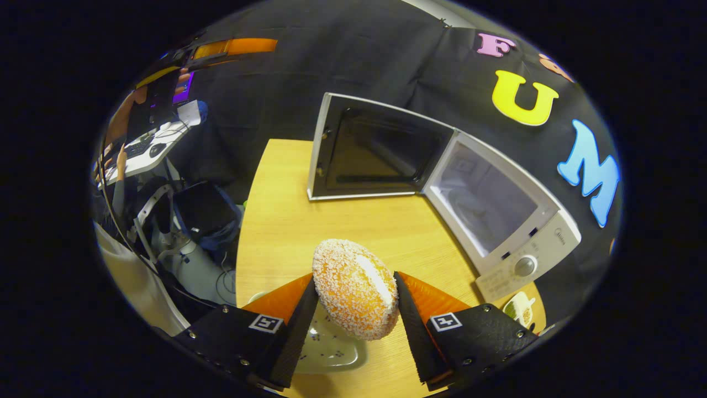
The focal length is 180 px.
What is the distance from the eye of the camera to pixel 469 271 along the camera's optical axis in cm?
30.2

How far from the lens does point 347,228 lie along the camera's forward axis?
33.1 centimetres

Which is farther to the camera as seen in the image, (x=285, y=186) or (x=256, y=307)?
(x=285, y=186)

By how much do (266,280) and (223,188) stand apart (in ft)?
3.414

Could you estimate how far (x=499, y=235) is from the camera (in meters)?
0.304

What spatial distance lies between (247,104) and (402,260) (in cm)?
116.8

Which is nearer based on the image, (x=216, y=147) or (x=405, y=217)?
(x=405, y=217)

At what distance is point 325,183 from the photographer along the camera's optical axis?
33.7cm

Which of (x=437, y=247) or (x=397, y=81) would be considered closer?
(x=437, y=247)

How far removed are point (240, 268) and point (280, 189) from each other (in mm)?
212

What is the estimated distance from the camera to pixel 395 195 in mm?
449

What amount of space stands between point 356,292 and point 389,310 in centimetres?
2.9

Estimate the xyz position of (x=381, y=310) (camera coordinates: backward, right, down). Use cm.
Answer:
(-9.8, 1.9, 8.3)

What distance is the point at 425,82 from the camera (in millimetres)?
716

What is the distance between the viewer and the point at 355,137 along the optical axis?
0.284 meters

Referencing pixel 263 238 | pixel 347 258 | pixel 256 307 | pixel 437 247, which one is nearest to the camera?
pixel 256 307

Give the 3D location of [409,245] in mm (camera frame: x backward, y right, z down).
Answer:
(-329, 109, 96)

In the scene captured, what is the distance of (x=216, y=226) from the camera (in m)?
0.521

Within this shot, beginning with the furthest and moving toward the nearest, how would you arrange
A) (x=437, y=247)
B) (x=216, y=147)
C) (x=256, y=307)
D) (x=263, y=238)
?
(x=216, y=147) > (x=437, y=247) > (x=263, y=238) > (x=256, y=307)

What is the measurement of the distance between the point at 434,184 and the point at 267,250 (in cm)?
44.8

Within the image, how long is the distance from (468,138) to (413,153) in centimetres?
14.2

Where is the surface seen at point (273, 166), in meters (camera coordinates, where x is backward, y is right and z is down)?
(-0.424, -0.213, -0.110)

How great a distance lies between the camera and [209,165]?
786mm
